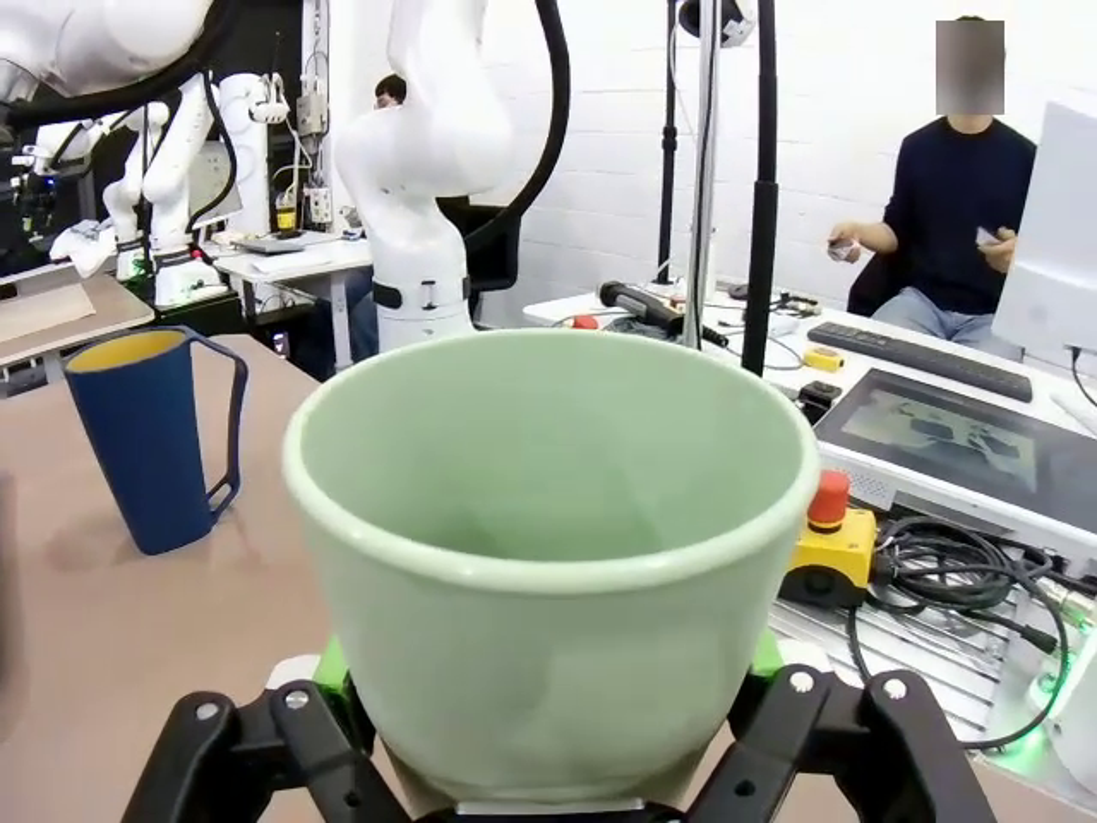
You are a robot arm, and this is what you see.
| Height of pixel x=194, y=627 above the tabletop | 0.0 centimetres |
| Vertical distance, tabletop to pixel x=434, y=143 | 21.0 centimetres |
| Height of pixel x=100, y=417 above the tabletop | 9.2 centimetres |
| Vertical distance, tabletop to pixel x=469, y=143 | 20.8 centimetres |
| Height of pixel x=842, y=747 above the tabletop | 11.4 centimetres |
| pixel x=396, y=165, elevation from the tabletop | 18.9 centimetres |
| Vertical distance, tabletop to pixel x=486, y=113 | 24.1 centimetres |
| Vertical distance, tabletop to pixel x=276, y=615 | 0.0 centimetres |
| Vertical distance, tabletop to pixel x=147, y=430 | 7.9 centimetres |
